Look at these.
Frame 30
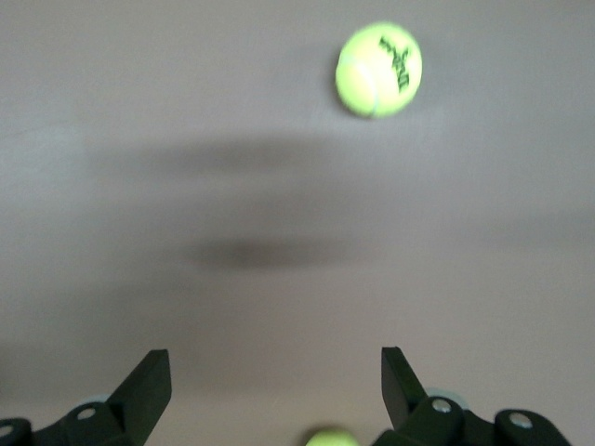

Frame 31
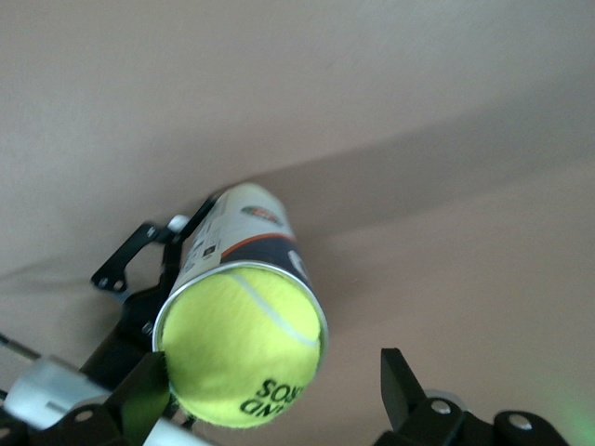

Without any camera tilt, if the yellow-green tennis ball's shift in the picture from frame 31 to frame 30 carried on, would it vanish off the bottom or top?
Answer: Top
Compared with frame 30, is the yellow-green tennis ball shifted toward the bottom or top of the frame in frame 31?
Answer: Bottom
